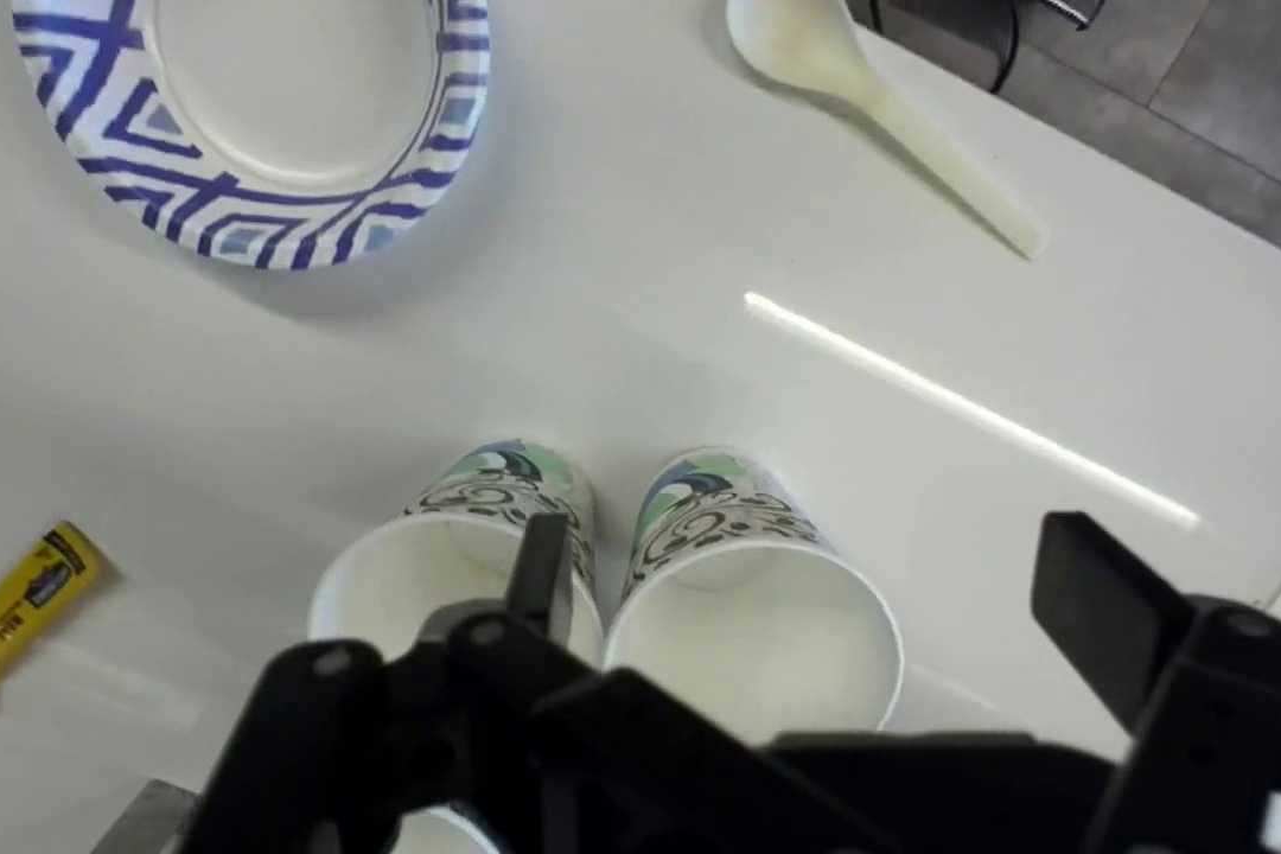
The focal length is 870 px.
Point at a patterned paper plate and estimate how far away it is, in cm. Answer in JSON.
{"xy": [290, 95], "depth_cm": 30.8}
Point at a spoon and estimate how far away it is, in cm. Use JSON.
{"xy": [894, 113], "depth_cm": 30.3}
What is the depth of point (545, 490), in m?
0.298
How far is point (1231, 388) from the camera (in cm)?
33.6
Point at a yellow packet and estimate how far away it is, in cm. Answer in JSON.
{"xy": [14, 616], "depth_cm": 37.3}
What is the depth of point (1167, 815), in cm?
7.5
